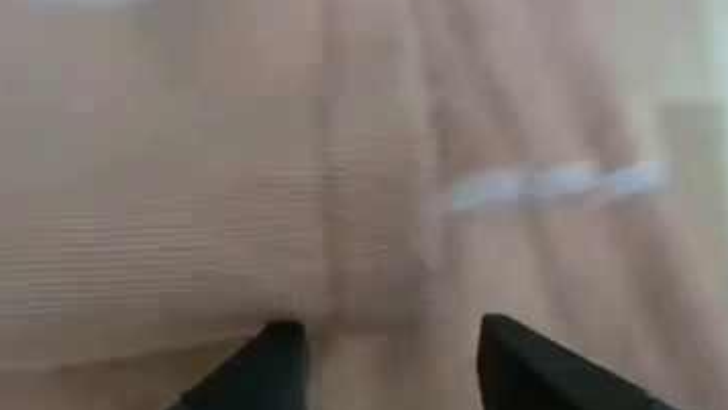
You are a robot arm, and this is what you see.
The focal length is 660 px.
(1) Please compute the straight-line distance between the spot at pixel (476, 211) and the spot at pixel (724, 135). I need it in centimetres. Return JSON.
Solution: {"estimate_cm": 6.7}
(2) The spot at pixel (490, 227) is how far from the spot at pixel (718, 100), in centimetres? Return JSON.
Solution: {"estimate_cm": 7.0}
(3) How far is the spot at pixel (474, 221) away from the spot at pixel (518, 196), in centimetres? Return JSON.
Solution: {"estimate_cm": 1.2}
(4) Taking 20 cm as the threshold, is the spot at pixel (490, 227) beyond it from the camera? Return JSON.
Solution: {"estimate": false}
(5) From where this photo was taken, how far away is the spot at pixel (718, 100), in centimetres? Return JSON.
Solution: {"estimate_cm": 16.5}
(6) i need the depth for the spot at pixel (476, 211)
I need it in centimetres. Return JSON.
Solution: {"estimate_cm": 14.6}
